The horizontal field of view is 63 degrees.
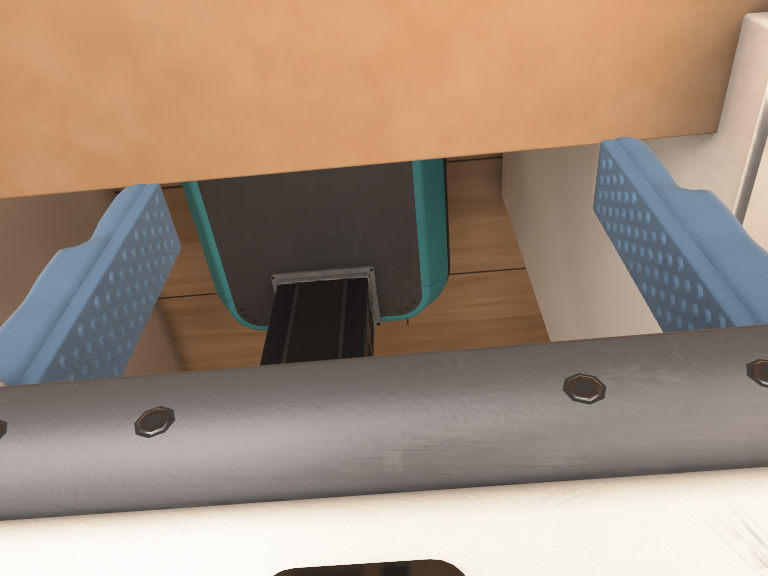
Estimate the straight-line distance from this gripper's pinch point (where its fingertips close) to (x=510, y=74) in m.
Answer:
0.24

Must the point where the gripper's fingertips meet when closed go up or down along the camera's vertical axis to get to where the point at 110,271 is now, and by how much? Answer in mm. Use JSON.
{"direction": "down", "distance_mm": 21}

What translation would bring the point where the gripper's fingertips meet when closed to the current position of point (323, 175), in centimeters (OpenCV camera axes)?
(-9.4, -15.3, 81.7)

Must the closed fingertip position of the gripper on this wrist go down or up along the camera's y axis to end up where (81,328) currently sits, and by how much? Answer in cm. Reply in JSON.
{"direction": "down", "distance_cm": 3.2}

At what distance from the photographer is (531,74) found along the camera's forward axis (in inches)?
14.26

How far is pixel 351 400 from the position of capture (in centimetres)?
7.3

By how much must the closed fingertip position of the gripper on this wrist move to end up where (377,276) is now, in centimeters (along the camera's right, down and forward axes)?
(-1.0, 0.4, 93.4)

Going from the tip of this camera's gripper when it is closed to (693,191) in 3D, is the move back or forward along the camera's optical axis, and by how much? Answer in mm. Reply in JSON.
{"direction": "back", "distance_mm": 34}

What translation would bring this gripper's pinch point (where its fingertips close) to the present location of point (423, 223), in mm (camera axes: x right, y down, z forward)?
(67, -84, 874)

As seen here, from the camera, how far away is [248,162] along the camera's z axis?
39.4cm

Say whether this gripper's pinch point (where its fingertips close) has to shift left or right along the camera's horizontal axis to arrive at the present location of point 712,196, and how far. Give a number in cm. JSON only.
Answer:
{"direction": "right", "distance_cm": 6.8}

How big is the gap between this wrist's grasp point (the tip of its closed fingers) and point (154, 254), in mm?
58

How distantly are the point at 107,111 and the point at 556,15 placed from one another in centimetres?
26.8

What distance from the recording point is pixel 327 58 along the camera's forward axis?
1.169 ft

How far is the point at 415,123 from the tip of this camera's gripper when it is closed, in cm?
23.1

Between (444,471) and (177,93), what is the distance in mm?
356

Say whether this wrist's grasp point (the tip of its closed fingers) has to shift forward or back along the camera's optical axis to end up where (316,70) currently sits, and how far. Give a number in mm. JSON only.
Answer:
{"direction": "forward", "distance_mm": 198}

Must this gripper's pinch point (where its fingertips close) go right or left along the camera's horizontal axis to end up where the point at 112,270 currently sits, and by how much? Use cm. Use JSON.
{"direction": "left", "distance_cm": 5.6}

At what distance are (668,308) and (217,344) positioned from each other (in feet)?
4.95

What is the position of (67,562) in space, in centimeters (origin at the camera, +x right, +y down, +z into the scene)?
(-3.0, 2.6, 5.9)
